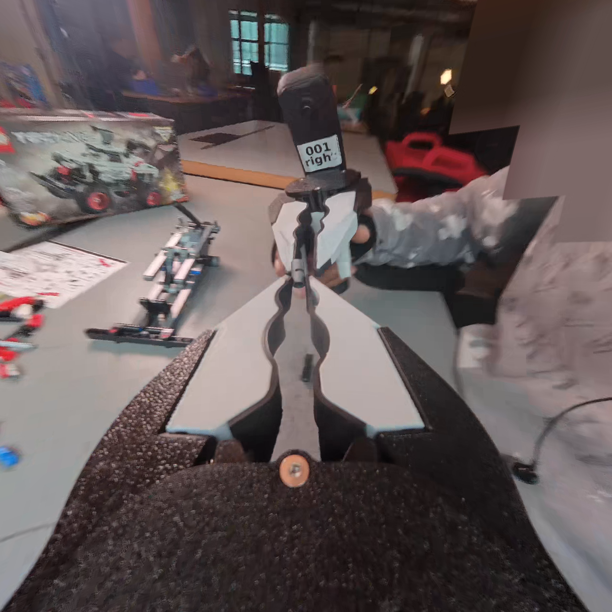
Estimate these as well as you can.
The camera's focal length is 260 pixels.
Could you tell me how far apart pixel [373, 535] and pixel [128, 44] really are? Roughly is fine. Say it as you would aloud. One hundred sixty-eight inches
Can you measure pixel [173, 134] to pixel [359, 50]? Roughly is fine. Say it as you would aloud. Two hundred six inches
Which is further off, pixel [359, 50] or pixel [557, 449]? Pixel [359, 50]
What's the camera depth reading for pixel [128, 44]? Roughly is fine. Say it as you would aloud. One hundred six inches
